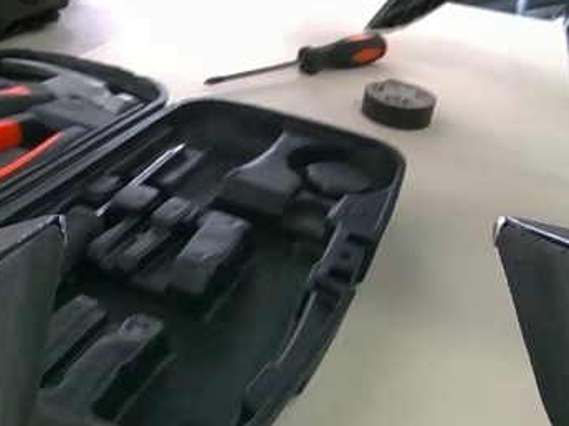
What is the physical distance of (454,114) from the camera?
1.584 feet

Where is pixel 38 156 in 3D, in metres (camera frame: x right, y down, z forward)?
(-0.117, -0.027, 0.303)

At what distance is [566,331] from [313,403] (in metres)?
0.154

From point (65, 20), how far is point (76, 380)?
0.472 metres

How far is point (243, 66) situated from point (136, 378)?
35.9 cm

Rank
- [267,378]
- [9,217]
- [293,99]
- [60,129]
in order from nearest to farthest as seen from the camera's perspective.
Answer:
[267,378]
[9,217]
[60,129]
[293,99]

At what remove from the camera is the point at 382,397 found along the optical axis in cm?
23.7

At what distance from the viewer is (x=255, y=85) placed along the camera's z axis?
1.614ft

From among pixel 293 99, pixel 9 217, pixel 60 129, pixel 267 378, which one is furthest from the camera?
pixel 293 99

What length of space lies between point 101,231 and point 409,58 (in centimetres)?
39.3

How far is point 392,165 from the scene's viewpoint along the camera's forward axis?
345 mm

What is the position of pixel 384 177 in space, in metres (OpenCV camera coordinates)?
(0.051, -0.019, 0.345)

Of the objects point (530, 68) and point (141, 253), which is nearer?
point (141, 253)

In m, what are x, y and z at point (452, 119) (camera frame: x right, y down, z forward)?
(0.118, -0.066, 0.474)

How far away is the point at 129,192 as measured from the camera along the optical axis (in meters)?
0.292

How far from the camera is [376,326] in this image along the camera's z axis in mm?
271

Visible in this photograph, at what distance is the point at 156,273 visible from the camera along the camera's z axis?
0.258 metres

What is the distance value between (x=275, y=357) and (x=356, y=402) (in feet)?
0.106

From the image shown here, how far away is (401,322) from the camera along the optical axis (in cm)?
27.5

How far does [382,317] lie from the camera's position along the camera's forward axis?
277mm

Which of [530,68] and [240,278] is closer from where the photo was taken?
[240,278]

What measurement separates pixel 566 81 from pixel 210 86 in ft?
1.016

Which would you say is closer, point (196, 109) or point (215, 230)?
point (215, 230)
